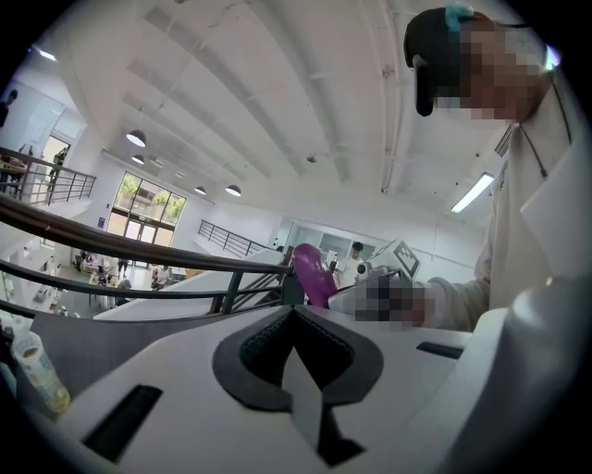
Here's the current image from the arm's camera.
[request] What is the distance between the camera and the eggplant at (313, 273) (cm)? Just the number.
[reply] 17.3
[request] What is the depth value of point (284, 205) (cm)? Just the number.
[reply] 447.7
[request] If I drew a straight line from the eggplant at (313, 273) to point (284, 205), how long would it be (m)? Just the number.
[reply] 4.436
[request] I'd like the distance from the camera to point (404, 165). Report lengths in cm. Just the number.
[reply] 213.7
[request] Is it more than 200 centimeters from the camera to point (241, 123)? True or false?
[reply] true
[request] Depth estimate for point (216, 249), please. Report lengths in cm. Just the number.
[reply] 558.4
